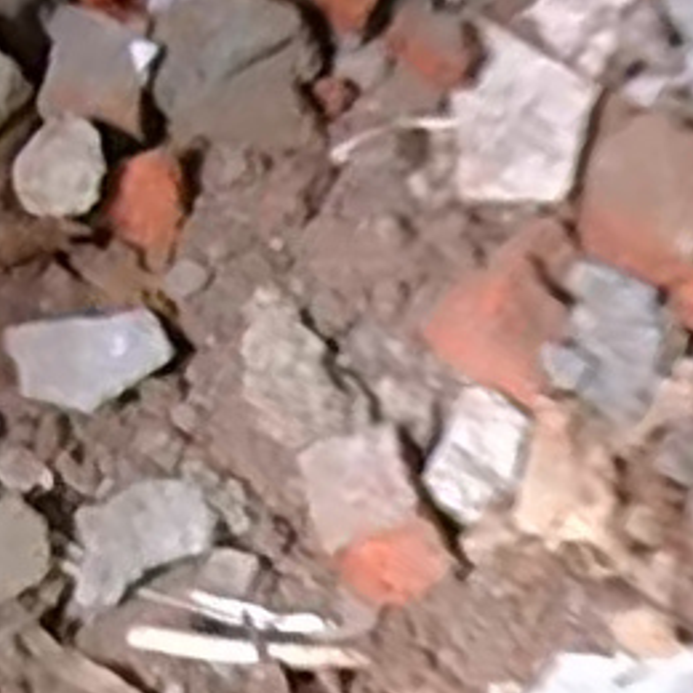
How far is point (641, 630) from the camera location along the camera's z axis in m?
0.590

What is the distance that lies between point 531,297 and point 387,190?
0.304 feet

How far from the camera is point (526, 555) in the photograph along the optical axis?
1.952ft

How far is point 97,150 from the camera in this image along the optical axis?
25.72 inches

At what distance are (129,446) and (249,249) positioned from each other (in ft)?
0.312

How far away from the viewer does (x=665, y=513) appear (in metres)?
0.597

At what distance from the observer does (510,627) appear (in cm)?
59.6

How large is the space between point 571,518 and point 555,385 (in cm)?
5.3

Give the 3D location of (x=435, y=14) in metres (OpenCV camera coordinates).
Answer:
(0.038, -0.142, 0.671)

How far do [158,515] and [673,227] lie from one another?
0.756ft

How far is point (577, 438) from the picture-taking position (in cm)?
60.3

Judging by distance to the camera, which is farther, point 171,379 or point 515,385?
point 171,379

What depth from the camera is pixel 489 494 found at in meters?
0.591

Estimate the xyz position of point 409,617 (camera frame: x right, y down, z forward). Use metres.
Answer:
(0.024, 0.101, 0.597)

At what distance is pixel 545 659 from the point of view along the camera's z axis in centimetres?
59.3

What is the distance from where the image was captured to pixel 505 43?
26.68 inches

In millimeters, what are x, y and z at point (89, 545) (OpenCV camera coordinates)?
(-100, 77, 634)

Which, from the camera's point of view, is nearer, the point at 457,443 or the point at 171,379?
the point at 457,443

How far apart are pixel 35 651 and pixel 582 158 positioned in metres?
0.295

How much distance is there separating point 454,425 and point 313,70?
178 millimetres

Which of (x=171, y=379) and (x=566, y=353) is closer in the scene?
(x=566, y=353)
